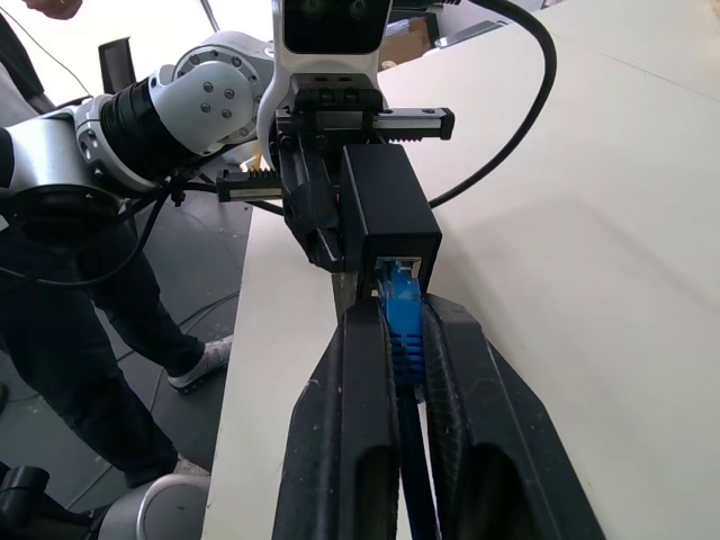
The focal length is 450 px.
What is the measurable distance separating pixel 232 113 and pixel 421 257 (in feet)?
0.620

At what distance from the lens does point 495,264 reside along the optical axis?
0.268 meters

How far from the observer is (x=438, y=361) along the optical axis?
2.83 inches

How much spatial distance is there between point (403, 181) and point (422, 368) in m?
0.053

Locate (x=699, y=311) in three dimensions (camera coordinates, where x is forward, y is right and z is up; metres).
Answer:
(0.206, 0.162, -0.019)

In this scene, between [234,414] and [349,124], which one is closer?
[349,124]

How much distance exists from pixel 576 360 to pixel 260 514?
0.535 feet

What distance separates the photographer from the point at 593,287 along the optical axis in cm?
23.5

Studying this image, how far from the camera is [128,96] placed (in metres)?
0.256

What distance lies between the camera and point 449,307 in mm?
85

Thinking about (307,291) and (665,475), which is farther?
(307,291)

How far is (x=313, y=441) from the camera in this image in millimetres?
61

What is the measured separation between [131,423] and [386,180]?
99.3cm

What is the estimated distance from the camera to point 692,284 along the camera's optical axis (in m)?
0.218

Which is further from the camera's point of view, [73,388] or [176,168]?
[73,388]

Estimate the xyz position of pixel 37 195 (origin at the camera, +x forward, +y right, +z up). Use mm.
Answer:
(258, -186, 44)

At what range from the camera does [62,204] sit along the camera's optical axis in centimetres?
26.3
